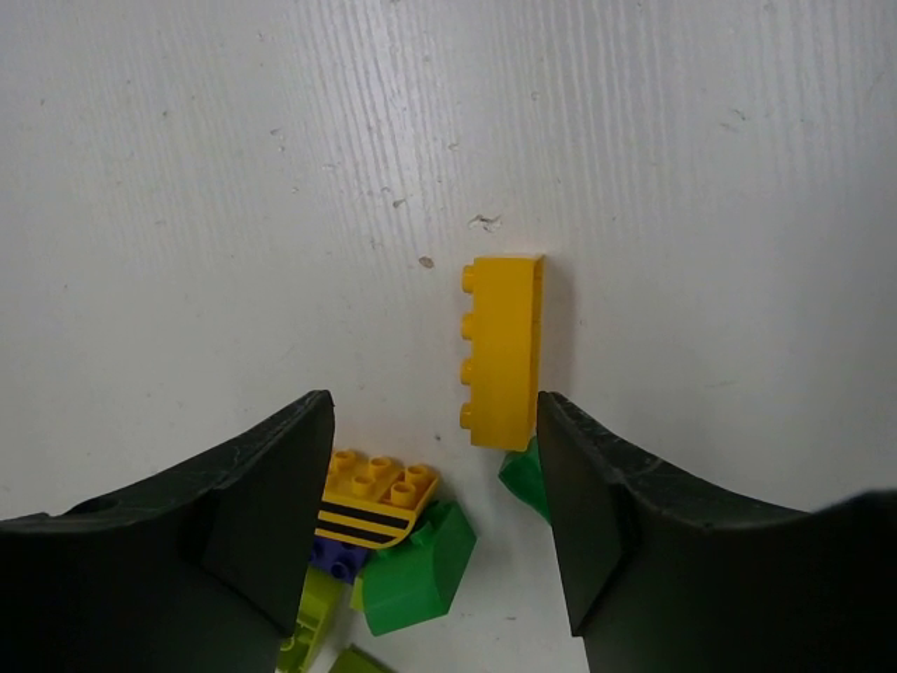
Give me the longest visible dimension of the dark green brick located at (414,568).
Answer: About 5.3 cm.
Let's figure out how wide the dark green brick located at (414,568) is.
Answer: About 3.0 cm.
how far away is the yellow brick located at (502,351) from the camera in this shot
Answer: About 17.7 cm.
How far is the yellow-orange striped brick located at (372,502) located from the dark green brick located at (414,568)?
Answer: About 2.8 cm.
